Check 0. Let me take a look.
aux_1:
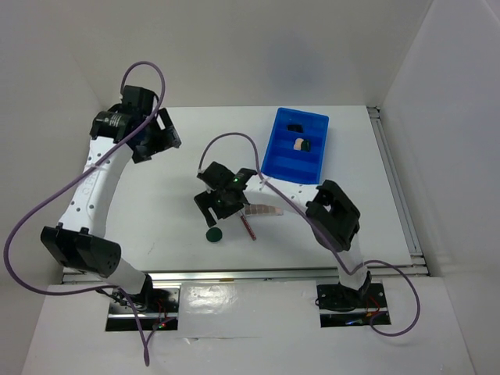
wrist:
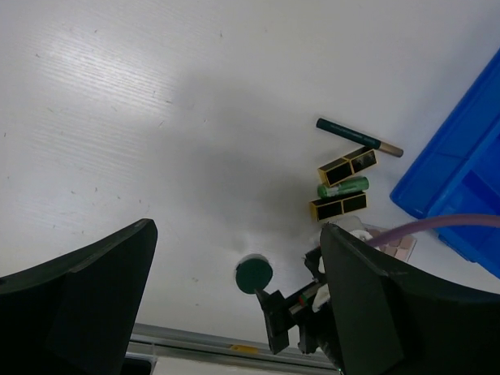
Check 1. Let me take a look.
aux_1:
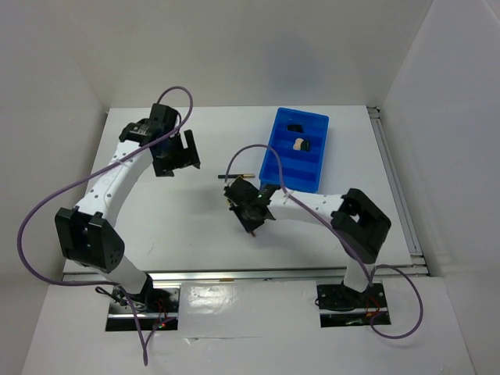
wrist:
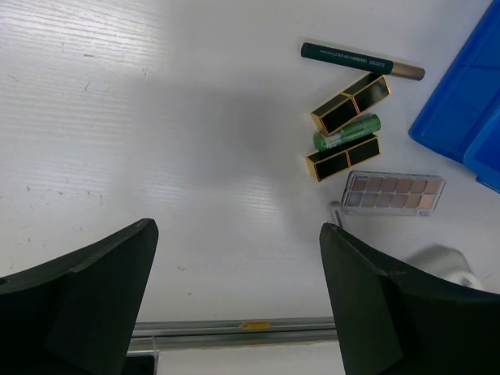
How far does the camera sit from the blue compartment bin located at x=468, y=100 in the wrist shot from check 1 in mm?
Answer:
approx. 304 mm
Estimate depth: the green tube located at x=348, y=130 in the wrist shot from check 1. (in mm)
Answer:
approx. 322 mm
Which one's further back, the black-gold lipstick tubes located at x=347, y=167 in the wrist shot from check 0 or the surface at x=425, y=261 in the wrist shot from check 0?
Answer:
the surface at x=425, y=261 in the wrist shot from check 0
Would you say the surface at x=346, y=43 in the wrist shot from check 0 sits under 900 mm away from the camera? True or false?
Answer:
true
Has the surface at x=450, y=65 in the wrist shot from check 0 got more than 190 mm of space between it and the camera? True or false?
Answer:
true
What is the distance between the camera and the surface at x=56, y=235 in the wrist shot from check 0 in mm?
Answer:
approx. 380 mm
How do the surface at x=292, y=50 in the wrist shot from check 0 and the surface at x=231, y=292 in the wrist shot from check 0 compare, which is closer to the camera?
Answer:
the surface at x=292, y=50 in the wrist shot from check 0
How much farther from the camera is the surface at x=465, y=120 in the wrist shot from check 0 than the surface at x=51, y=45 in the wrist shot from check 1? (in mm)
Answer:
166 mm
